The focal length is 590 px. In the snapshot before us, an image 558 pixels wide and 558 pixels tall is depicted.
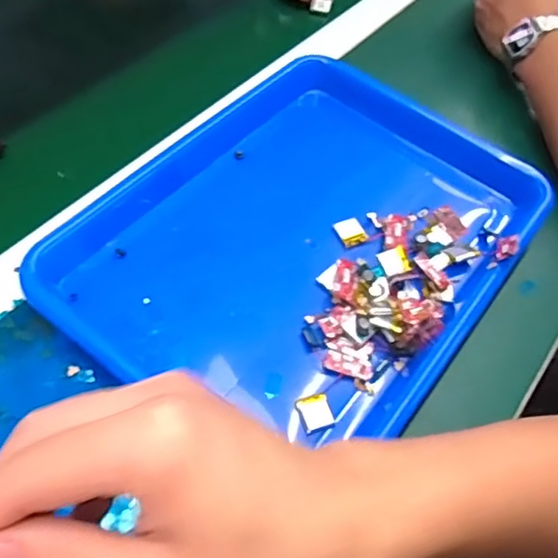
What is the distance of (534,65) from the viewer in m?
0.51

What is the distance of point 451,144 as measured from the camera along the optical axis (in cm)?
48.6

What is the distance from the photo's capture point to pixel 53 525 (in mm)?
182

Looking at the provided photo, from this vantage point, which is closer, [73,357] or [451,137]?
[73,357]

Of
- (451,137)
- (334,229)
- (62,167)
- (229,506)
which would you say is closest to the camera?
(229,506)

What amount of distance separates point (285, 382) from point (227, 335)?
51 mm

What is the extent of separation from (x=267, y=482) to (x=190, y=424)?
1.32 inches

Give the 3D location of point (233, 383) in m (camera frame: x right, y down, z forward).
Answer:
(-0.028, 0.065, 0.364)

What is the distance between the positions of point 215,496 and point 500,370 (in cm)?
32.4

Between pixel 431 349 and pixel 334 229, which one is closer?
pixel 431 349

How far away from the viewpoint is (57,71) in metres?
0.66

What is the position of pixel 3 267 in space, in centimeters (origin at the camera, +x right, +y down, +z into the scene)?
(-18.9, -0.8, 40.1)

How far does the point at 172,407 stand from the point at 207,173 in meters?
0.31

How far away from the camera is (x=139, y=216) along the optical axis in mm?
424

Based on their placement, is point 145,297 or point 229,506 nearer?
point 229,506

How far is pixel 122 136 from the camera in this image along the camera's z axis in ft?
2.23

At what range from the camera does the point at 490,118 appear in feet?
1.84

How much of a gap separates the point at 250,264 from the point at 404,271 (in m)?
0.11

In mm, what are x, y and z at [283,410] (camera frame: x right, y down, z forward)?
(2, 79, 355)

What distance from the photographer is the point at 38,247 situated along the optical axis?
1.234ft

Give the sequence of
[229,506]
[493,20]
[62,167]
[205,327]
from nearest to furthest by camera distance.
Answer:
[229,506] < [205,327] < [493,20] < [62,167]

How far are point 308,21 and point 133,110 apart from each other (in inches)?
8.69

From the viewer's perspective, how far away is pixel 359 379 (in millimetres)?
372
